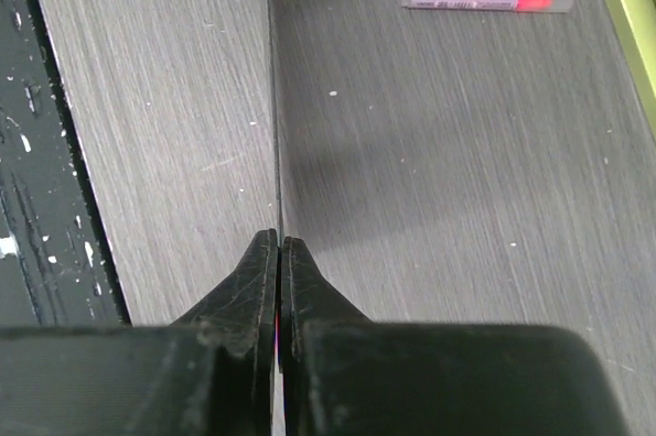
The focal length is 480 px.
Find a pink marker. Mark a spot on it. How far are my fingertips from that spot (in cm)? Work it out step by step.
Where the fingertips would meet: pixel (279, 244), depth ≈ 14.9 cm
Pink marker: pixel (525, 2), depth ≈ 33.6 cm
Ahead = object depth - fingertip depth = 33.6 - 14.9 = 18.7 cm
Right of the fingertips ≈ 17.1 cm
Down from the fingertips ≈ -15.1 cm
Total distance = √(ahead² + right² + down²) = √(18.7² + 17.1² + (-15.1)²) = 29.5 cm
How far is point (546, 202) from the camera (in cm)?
35.0
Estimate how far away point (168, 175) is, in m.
0.353
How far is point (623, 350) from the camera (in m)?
0.355
